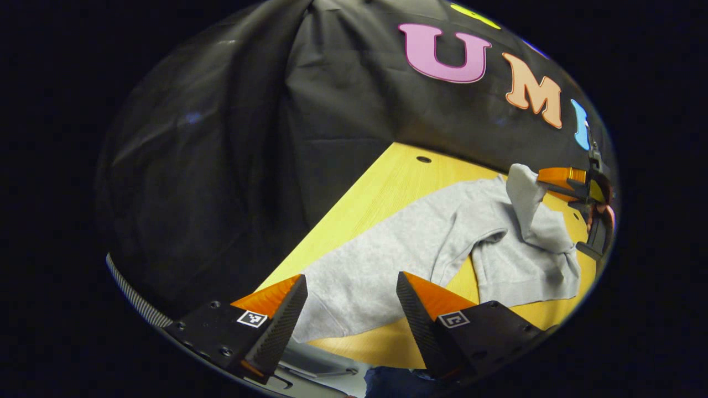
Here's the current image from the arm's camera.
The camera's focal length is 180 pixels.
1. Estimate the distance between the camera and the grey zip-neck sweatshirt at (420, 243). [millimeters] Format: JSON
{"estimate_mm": 253}
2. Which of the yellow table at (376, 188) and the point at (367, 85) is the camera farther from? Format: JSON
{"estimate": "point at (367, 85)"}
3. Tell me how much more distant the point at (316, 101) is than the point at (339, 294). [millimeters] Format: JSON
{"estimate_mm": 339}
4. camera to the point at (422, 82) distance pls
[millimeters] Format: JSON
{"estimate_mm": 436}
